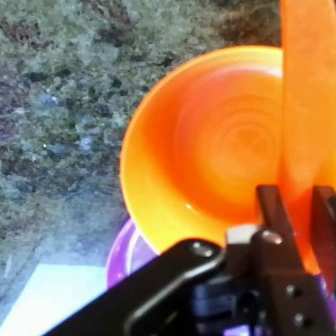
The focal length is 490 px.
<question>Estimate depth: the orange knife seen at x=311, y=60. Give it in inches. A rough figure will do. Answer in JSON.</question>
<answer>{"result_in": 6}</answer>
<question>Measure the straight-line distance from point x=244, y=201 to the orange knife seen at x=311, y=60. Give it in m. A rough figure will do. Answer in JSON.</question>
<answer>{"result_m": 0.12}</answer>
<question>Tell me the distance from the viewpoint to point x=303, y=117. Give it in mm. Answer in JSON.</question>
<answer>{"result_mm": 155}</answer>
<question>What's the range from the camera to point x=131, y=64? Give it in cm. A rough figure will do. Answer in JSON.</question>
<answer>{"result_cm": 34}</answer>
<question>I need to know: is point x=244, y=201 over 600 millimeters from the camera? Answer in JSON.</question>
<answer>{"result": false}</answer>
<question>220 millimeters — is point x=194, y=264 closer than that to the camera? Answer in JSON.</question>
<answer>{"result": true}</answer>
